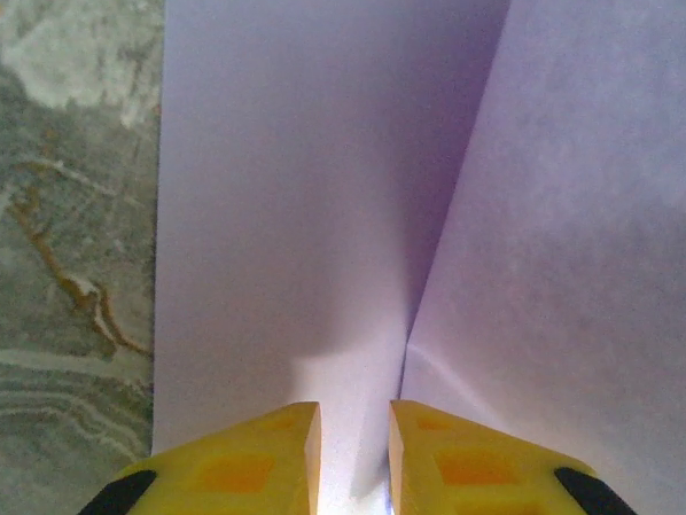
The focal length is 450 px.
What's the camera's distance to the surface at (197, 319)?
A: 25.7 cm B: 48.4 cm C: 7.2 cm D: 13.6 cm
C
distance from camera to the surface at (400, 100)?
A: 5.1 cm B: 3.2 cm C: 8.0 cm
C
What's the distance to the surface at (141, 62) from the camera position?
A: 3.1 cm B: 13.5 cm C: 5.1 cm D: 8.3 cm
C
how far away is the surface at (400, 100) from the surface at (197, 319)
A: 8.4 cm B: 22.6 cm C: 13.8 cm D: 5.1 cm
D
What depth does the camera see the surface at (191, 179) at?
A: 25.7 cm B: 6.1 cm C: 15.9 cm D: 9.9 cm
B
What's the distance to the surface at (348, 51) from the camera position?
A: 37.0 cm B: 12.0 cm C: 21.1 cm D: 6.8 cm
D
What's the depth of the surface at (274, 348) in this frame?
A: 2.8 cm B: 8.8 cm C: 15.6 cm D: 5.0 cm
B
